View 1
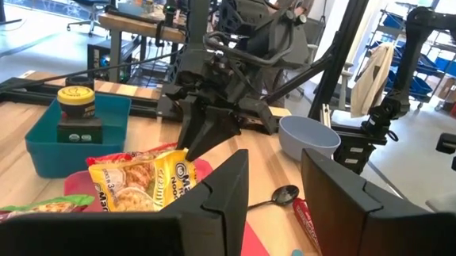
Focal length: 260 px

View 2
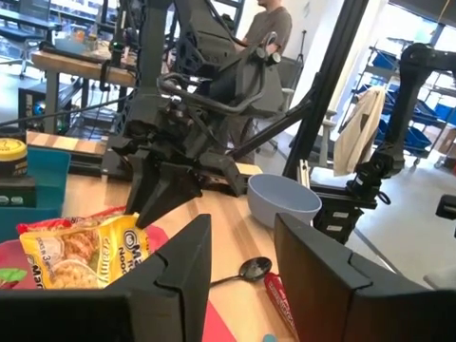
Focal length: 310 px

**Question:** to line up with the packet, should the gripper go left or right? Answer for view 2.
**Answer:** Left.

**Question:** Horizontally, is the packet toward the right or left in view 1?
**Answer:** Left.

